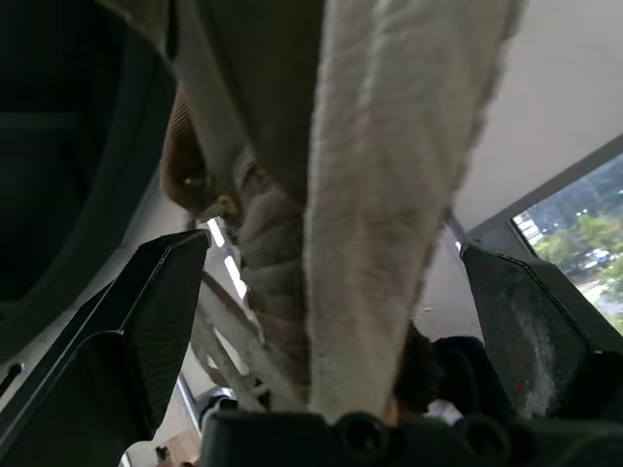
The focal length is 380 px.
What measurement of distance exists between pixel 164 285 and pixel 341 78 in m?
0.057

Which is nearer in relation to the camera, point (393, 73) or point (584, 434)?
point (584, 434)

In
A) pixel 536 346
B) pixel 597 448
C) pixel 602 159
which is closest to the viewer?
pixel 597 448

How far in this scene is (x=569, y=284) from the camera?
0.248 feet

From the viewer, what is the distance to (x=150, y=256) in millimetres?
82

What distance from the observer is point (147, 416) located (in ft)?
0.240

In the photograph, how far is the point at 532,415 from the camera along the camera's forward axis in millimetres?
74

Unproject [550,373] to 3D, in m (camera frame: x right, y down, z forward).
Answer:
(0.045, 0.026, 0.071)

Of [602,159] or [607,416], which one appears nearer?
[607,416]

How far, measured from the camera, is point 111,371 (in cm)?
6.6

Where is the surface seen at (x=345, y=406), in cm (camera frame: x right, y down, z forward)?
(0.9, 4.3, 9.4)

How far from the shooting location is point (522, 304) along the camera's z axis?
79mm

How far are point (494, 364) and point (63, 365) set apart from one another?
8.7 centimetres

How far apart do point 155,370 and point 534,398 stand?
0.075 metres

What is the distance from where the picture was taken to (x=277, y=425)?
0.159 ft

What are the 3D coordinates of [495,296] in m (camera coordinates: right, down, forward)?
(0.044, 0.015, 0.090)

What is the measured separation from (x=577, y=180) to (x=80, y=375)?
97.6 cm

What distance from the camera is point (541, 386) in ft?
0.240

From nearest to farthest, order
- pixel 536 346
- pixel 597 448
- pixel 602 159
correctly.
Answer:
pixel 597 448 < pixel 536 346 < pixel 602 159

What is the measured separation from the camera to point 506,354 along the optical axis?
8.4 centimetres

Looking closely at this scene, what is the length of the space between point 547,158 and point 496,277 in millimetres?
883

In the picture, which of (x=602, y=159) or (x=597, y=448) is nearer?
(x=597, y=448)
